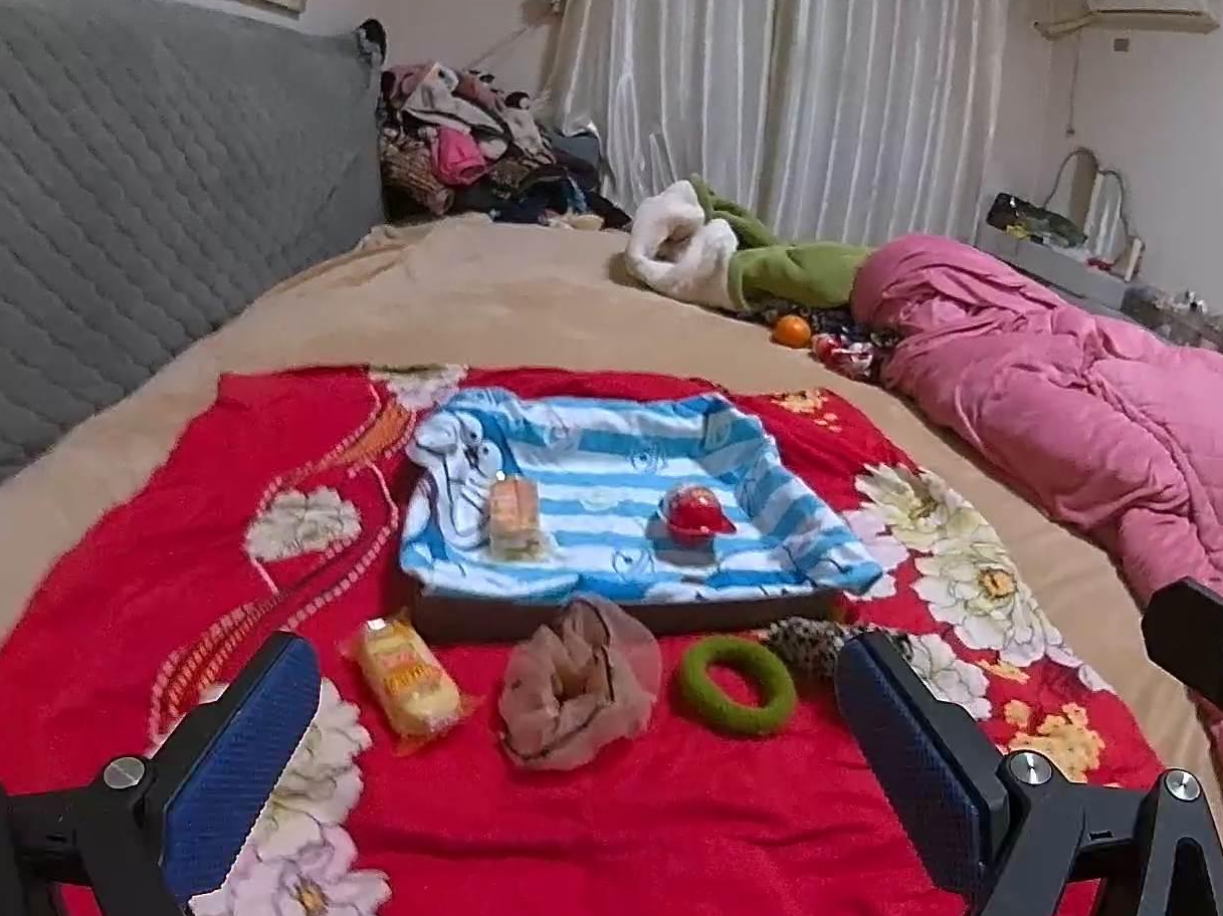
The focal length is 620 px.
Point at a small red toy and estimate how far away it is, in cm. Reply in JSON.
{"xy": [694, 515], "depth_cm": 47.9}
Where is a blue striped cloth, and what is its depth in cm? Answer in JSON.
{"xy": [594, 473], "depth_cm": 58.0}
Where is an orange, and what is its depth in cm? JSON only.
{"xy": [790, 329], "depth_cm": 103.5}
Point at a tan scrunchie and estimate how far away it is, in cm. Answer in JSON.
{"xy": [579, 684], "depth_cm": 33.6}
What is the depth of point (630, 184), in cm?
254.1
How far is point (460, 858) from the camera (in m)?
0.252
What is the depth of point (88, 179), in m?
0.549
